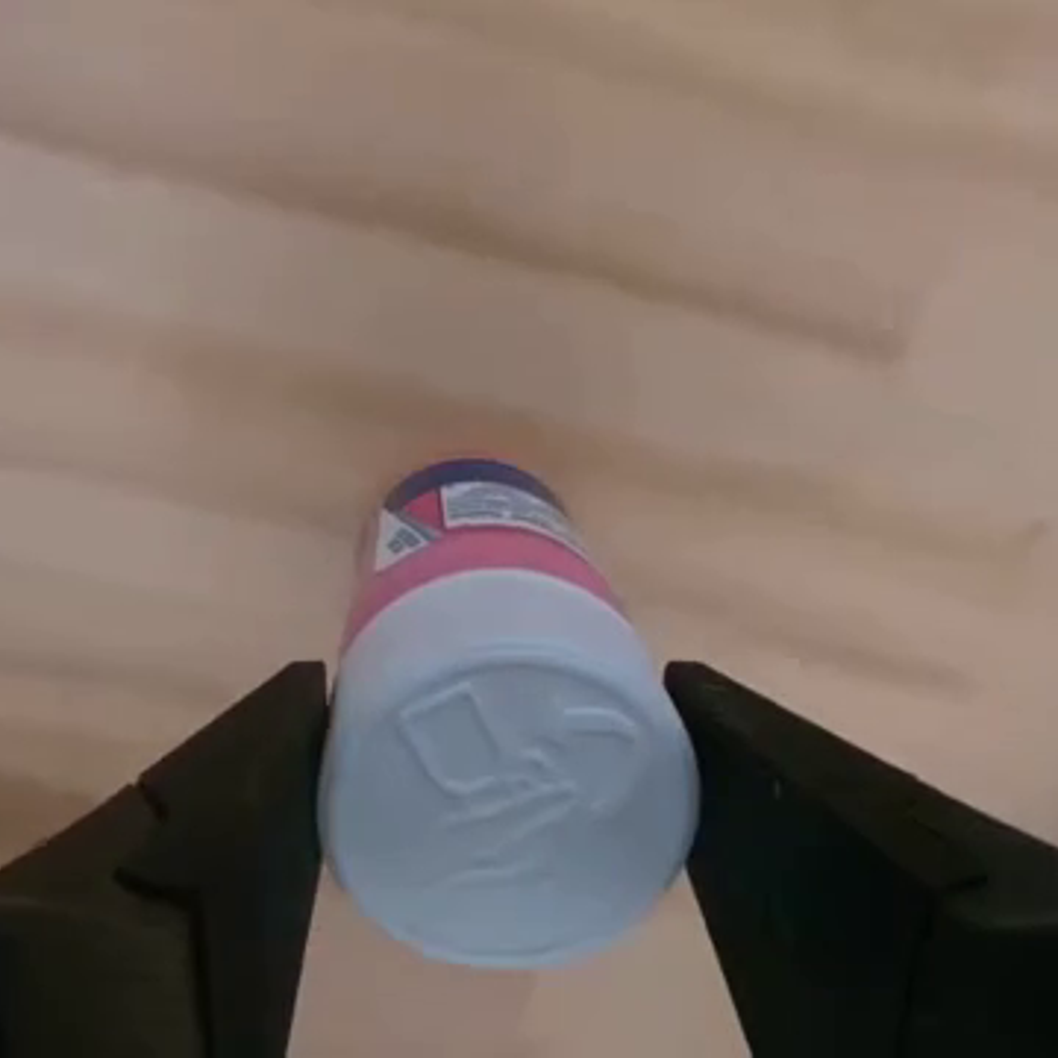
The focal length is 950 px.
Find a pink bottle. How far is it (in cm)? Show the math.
Pixel: (498, 736)
Edge pixels: (333, 692), (688, 740)
Size in pixels = √((688 - 333)² + (740 - 692)²) = 358 px
Physical size ≈ 3.5 cm
Distance = focal length × physical size / size in pixels = 950 × 3.5 / 358 = 9.3 cm
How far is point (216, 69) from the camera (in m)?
0.15
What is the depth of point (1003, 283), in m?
0.16
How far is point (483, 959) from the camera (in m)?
0.10
